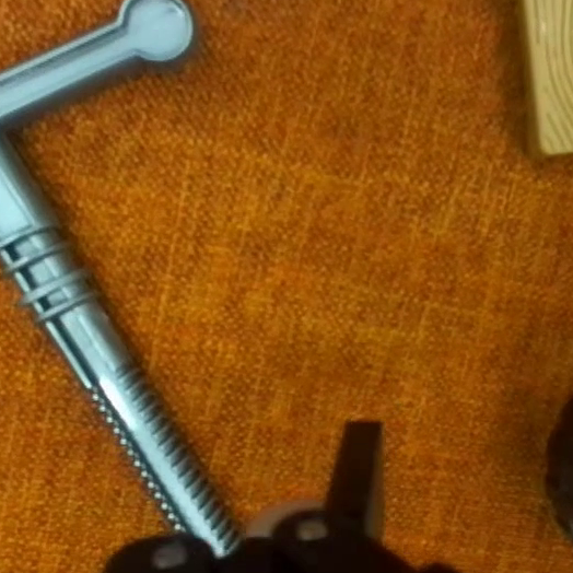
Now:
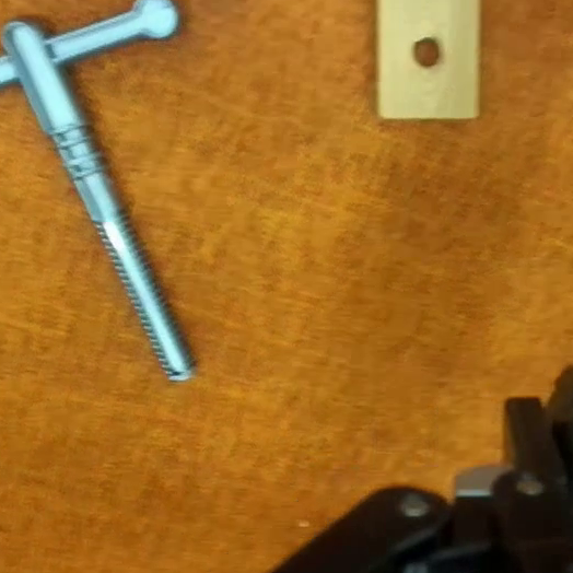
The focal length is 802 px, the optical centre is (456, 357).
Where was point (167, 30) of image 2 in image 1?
[176, 48]
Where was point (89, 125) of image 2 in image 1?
[59, 227]
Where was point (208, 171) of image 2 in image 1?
[266, 279]
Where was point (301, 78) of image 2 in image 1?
[403, 108]
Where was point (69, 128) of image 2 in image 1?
[24, 235]
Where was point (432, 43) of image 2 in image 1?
out of view
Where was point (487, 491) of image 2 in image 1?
on the gripper
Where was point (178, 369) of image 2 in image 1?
out of view
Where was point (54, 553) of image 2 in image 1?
out of view
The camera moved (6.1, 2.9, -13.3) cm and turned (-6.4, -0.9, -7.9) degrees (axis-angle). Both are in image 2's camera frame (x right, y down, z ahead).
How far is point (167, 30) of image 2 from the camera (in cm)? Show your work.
In image 1: (176, 48)
Lens distortion: small
With the camera's turn undone = (176, 48) rotated by (6.4, 0.9, 7.9) degrees = (229, -95)
Parallax in y = -95 - 30 = -125 px
Pixels from centre = -95 - 357 = -452 px
Depth = (focal length · move down - pixels from centre · move ahead) / parallax = (802 · 2.9 - (-452) · (-13.3)) / (-125) = (2325.8 - 6011.6) / (-125) = -3685.8 / (-125) = 29.5 cm
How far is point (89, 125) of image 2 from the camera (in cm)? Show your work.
In image 1: (59, 227)
Lens distortion: small
With the camera's turn undone = (59, 227) rotated by (6.4, 0.9, 7.9) degrees = (92, 80)
Parallax in y = 80 - 125 = -45 px
Pixels from centre = 80 - 357 = -277 px
Depth = (focal length · move down - pixels from centre · move ahead) / parallax = (802 · 2.9 - (-277) · (-13.3)) / (-45) = (2325.8 - 3684.1) / (-45) = -1358.3 / (-45) = 30.2 cm
